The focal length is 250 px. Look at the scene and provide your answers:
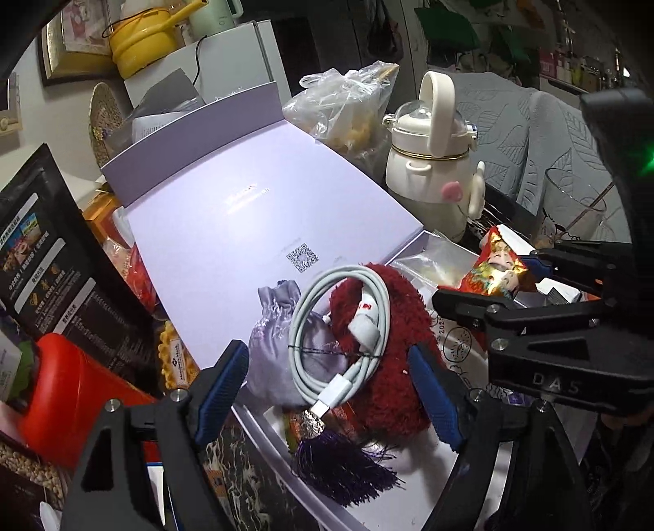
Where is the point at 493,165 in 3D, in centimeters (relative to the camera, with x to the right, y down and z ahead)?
(45.0, -29.8, 51.3)

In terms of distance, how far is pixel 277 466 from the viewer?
11.9 cm

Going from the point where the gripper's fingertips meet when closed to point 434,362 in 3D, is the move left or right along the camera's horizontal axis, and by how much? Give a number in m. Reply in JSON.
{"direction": "right", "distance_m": 0.046}

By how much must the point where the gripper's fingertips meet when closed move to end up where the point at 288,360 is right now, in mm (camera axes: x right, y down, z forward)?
(-21, 12, 2)

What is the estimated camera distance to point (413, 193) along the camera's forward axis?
0.22 m

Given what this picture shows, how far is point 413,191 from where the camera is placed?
220mm

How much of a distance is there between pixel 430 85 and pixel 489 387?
0.848 ft

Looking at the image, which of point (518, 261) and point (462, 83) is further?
point (462, 83)

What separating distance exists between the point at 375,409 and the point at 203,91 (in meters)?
0.88

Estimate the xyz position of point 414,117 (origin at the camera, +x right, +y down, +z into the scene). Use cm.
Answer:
(8.0, -14.3, 18.3)

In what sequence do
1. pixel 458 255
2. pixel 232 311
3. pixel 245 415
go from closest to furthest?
pixel 245 415 → pixel 232 311 → pixel 458 255

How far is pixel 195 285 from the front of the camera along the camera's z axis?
0.18m

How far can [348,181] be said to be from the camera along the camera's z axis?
233 millimetres

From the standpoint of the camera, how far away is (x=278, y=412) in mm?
182

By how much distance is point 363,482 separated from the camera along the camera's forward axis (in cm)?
12.2

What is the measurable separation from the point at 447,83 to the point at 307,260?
0.20 m

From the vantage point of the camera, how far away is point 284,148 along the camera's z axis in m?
0.25

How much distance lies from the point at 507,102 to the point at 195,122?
71.5cm

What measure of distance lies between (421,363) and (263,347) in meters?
0.09

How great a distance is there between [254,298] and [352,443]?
0.12 metres

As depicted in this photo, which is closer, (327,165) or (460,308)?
(460,308)

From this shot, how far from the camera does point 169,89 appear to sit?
25.2 centimetres

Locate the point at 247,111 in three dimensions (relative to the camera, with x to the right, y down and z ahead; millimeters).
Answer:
(-91, -192, 236)

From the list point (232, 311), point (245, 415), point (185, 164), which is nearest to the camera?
point (245, 415)

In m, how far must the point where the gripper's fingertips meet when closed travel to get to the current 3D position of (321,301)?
0.05

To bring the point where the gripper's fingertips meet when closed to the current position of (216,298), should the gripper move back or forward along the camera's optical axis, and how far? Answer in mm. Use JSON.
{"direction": "forward", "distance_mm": 43}

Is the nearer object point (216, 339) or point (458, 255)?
point (216, 339)
